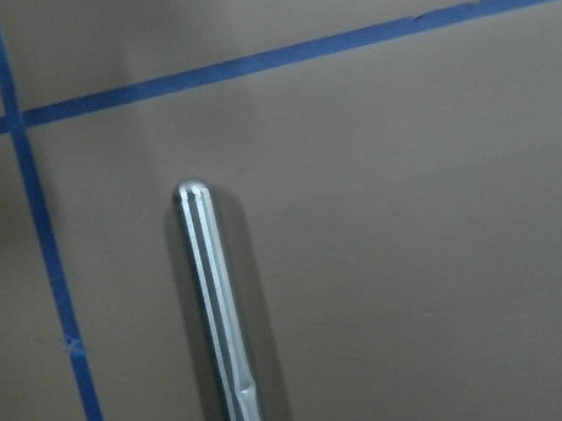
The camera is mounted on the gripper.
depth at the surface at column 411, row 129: 31.7cm
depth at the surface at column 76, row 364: 33.4cm
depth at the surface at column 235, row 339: 30.9cm
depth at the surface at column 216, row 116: 32.4cm
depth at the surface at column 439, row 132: 31.6cm
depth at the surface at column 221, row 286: 31.0cm
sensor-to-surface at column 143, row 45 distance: 32.5cm
